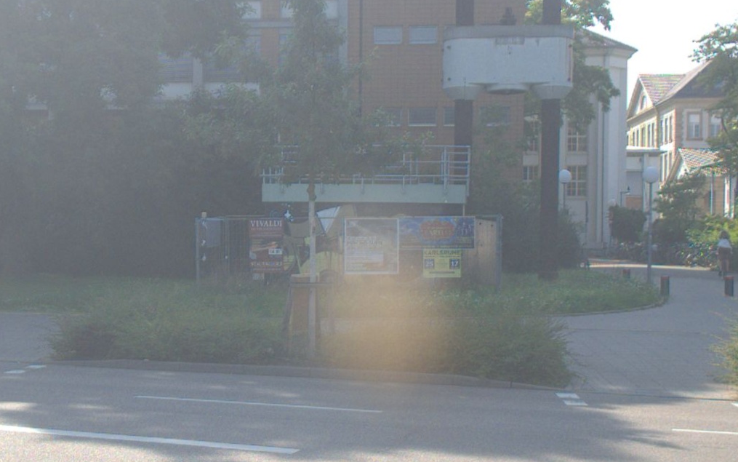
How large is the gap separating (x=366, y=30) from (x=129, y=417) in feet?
147

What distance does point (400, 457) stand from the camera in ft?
31.4

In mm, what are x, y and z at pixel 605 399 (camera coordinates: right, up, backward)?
(2778, -1908, -14194)

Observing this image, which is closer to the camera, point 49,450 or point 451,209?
point 49,450

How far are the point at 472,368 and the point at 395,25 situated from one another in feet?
133

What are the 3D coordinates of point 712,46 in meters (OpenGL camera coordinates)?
(15.08, 7.73, -53.93)

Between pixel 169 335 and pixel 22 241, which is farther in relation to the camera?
pixel 22 241

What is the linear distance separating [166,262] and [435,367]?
20382mm

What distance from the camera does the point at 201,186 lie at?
34965 millimetres

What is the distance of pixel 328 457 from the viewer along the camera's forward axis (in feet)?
31.1

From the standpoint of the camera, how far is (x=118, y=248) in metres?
36.5

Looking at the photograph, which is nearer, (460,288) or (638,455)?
(638,455)

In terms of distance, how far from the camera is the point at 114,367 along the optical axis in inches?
661

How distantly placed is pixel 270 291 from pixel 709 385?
12.7 m

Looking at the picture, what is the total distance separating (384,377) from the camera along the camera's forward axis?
1599 centimetres

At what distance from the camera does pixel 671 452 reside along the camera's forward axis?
10.3 m

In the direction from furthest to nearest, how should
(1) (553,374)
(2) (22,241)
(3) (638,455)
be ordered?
(2) (22,241) > (1) (553,374) > (3) (638,455)

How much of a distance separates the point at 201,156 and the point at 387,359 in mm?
14966

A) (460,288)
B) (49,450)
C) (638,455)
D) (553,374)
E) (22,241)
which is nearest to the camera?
(49,450)

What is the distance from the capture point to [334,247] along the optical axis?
2750cm

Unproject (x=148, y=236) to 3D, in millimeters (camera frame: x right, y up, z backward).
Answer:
(-6652, -145, -35080)

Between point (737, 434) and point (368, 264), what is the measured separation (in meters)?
15.4

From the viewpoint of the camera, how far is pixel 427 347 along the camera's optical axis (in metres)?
16.5
